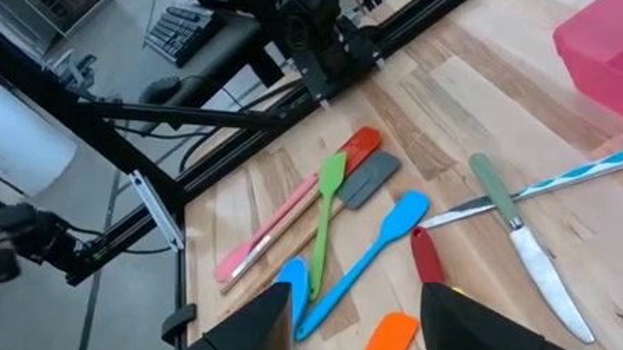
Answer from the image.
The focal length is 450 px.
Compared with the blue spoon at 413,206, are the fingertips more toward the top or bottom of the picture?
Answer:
Bottom
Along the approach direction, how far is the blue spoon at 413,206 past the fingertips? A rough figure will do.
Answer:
15 inches
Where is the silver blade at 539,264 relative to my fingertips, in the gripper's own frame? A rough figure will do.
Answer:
7 inches to the right, 4 inches down, 10 inches forward
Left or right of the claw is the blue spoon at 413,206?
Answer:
Right
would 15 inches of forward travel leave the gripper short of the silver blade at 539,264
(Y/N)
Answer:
N
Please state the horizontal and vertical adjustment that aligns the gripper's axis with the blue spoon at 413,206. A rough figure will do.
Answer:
4 inches to the right, 4 inches down
